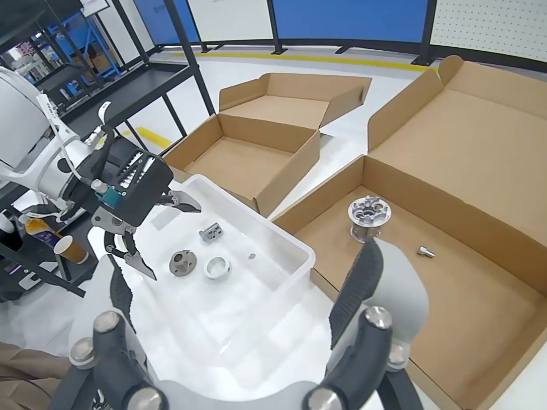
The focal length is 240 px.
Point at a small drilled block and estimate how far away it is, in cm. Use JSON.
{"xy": [210, 231], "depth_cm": 47.4}
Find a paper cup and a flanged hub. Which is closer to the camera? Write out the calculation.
Paper cup: pixel (67, 247), depth ≈ 83.0 cm
Flanged hub: pixel (180, 262), depth ≈ 44.9 cm
Comparison: 44.9 < 83.0
Closer to the camera: flanged hub
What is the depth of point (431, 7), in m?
1.321
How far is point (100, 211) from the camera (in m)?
0.287
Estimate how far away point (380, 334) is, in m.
0.069
